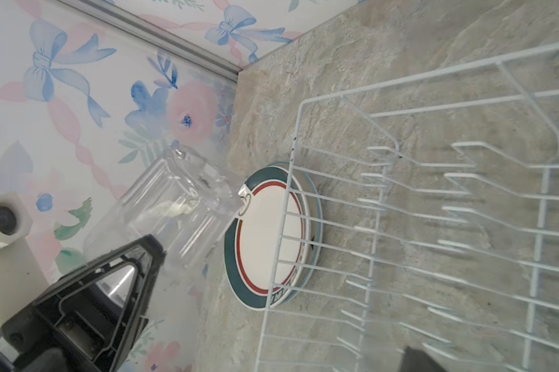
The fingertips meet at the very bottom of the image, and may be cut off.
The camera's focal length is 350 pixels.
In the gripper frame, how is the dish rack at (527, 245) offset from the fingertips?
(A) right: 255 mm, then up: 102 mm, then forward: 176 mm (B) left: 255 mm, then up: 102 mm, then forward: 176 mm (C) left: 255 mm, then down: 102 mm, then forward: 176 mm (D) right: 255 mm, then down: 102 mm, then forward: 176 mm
(D)
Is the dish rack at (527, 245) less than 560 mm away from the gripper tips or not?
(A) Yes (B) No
(A)
